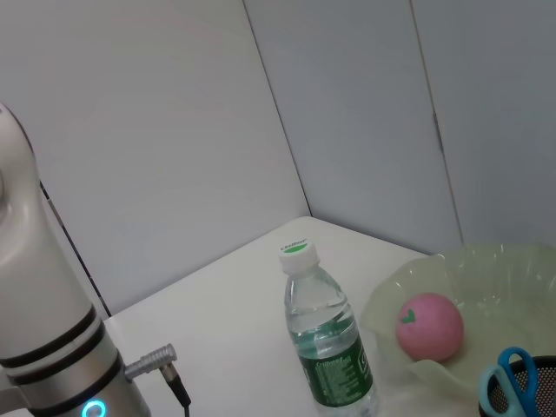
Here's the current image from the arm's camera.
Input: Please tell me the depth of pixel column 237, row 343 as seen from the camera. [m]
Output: 0.667 m
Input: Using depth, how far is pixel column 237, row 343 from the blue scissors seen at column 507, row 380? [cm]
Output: 39.6 cm
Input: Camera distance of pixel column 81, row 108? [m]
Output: 0.787 m
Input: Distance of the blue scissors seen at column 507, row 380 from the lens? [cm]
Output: 32.9 cm
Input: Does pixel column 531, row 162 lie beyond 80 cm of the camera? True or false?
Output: false
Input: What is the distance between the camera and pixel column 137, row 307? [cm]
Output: 85.7 cm
